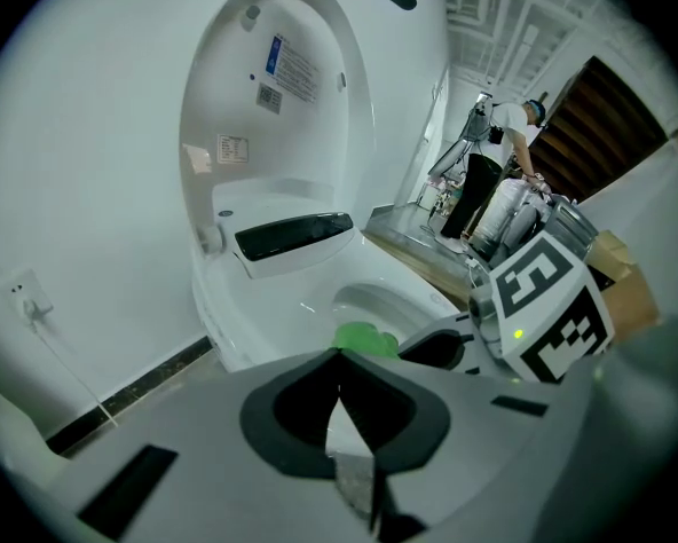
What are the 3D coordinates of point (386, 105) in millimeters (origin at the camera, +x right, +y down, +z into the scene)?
(263, -886, 690)

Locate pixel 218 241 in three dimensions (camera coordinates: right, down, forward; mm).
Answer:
(-152, -37, 188)

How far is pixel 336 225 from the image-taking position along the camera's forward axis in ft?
1.126

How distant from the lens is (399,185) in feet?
5.747

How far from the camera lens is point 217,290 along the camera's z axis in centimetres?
17.4

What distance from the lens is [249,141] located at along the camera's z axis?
0.194 m

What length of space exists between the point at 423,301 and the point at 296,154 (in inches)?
15.60

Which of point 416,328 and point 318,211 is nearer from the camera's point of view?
point 318,211

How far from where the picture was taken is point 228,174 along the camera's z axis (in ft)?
0.624

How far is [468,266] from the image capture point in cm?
116.4

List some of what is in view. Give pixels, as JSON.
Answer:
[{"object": "raised lid", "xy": [277, 95]}]

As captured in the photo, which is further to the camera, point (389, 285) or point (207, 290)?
point (389, 285)

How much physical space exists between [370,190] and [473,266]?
3.273ft

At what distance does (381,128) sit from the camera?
2.606ft

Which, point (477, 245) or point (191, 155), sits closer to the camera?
point (191, 155)

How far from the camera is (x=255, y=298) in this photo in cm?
18.4

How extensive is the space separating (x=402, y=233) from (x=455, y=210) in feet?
1.893

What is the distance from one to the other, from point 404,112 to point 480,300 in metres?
1.449
